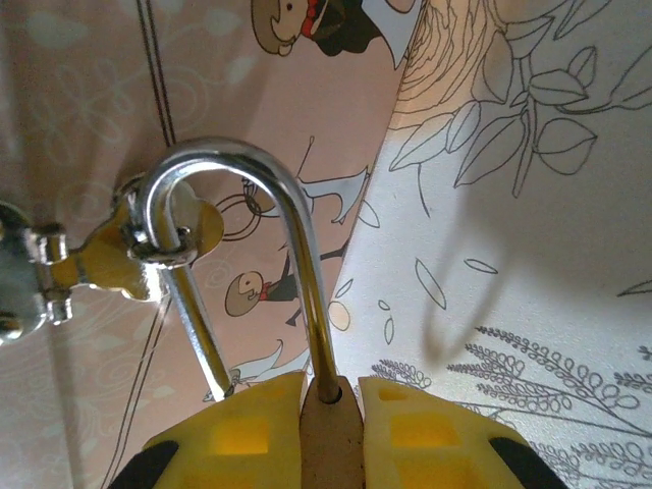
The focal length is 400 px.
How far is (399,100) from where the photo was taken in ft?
0.29

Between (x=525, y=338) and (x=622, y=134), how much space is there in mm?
41

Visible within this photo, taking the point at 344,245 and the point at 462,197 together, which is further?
the point at 344,245

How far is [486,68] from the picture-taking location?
7.5 centimetres

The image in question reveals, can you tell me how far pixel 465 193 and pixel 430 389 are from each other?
50 mm

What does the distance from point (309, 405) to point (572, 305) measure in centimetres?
5.6

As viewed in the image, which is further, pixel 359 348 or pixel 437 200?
pixel 359 348

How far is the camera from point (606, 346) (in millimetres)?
69

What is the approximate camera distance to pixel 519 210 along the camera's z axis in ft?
0.25

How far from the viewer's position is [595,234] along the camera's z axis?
0.07m

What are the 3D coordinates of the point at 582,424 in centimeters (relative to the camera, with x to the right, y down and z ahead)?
(4.8, 3.4, 7.4)

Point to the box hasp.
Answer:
(111, 256)

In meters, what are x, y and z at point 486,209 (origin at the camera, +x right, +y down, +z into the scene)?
(0.032, -0.007, 0.080)

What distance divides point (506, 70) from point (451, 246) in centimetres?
3.6

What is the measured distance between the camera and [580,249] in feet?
0.23

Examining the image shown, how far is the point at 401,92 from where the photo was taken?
0.09 meters

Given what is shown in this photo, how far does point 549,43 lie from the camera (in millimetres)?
67
